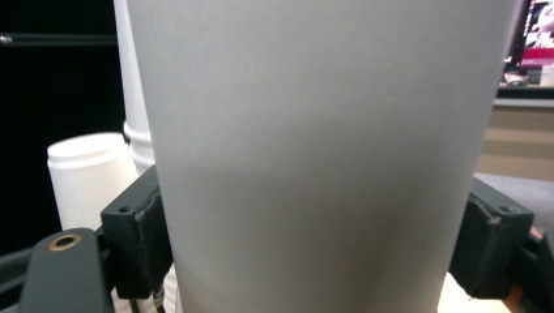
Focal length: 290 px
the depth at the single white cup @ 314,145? Seen from the camera, the single white cup @ 314,145 lies at a depth of 44 mm.
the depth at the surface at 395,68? Seen from the camera, the surface at 395,68 lies at a depth of 40 mm.
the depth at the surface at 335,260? Seen from the camera, the surface at 335,260 lies at a depth of 52 mm.
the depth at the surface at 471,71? Seen from the camera, the surface at 471,71 lies at a depth of 43 mm.
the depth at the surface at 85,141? Seen from the camera, the surface at 85,141 lies at a depth of 257 mm.
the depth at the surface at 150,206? Seen from the camera, the surface at 150,206 lies at a depth of 68 mm.
